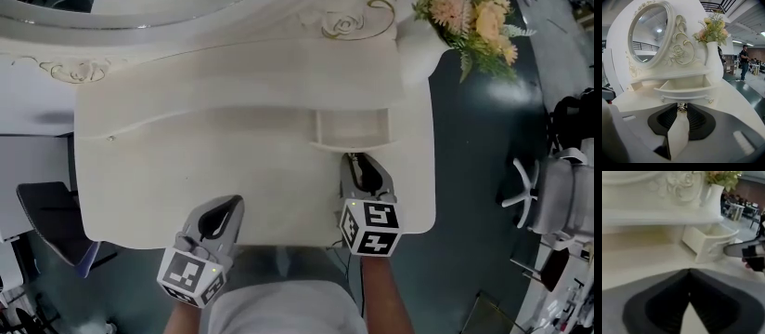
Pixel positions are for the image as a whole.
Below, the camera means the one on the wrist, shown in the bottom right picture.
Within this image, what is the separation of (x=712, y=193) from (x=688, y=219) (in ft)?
0.79

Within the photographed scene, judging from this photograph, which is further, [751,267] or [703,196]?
[703,196]

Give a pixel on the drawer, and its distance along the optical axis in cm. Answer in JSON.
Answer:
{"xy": [707, 241], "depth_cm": 26.8}

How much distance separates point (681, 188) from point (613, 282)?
1.058ft

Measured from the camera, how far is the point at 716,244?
282 millimetres

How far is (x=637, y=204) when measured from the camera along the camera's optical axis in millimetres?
295

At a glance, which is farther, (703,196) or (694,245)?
(703,196)

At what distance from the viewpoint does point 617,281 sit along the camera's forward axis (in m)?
0.20

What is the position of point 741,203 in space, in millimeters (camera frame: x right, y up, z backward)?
(2576, 2023, -4458)

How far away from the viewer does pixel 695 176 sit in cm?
35.2

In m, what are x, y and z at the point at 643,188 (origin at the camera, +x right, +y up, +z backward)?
(-0.114, 0.170, -0.276)

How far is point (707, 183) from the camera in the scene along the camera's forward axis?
421 millimetres

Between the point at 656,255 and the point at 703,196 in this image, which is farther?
the point at 703,196

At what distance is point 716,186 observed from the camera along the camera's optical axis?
41.3 cm

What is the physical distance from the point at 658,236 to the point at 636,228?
0.07 m

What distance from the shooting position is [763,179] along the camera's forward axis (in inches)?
150.28

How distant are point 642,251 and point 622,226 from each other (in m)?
0.10

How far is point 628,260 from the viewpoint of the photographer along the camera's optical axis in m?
0.24
